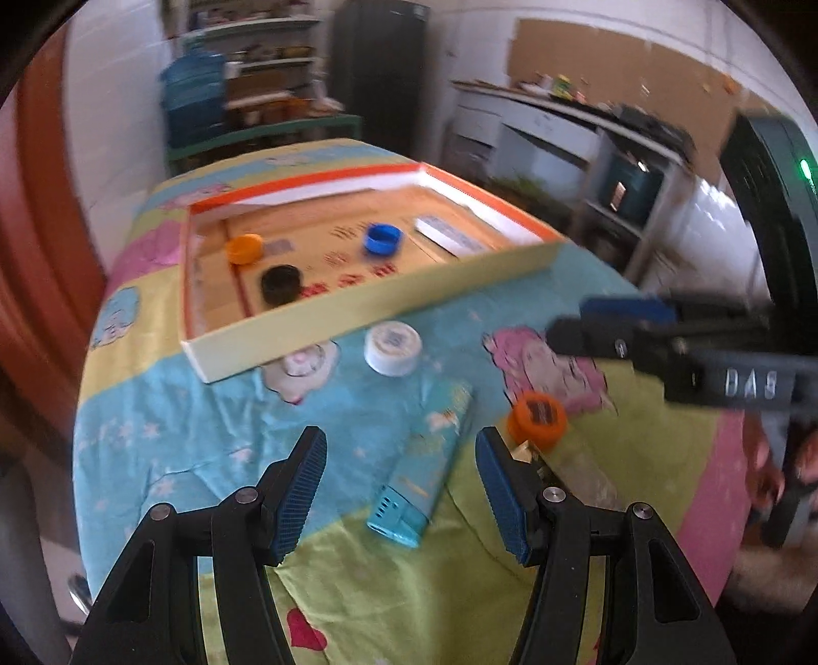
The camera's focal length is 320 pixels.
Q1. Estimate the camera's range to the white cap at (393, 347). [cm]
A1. 16.5

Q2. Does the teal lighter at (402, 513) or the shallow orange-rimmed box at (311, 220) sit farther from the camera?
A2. shallow orange-rimmed box

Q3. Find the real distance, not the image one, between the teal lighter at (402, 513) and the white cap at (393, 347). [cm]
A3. 8.5

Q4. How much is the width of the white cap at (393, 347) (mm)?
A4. 30

